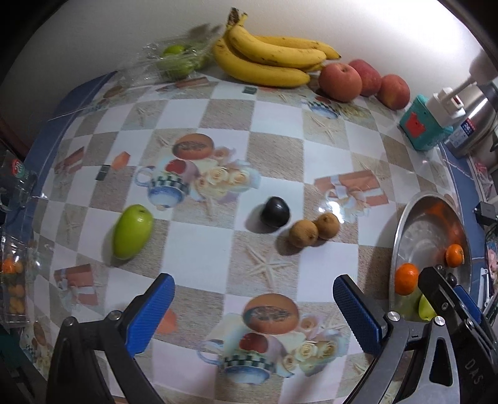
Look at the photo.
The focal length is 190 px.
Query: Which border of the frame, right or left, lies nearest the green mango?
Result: Left
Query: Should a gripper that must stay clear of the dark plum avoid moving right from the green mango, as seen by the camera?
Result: Yes
